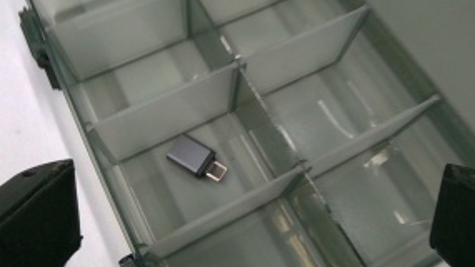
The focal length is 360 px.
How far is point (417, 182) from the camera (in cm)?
17.1
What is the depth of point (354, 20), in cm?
15.8
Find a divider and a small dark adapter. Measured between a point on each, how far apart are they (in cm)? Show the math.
Divider: at (279, 65), depth ≈ 16.3 cm
Small dark adapter: at (192, 156), depth ≈ 16.5 cm
Offset in the image plane ≈ 5.6 cm
Depth offset = 16.5 − 16.3 = 0.2 cm
Distance = √(offset in the image plane² + depth offset²) = √(5.6² + 0.2²) = 5.6 cm
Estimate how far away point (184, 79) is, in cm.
18.7
